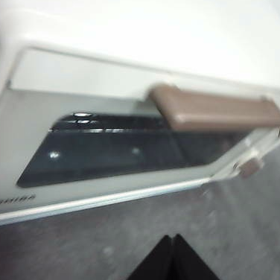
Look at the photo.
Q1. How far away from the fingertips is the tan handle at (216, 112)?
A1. 11.0 cm in a straight line.

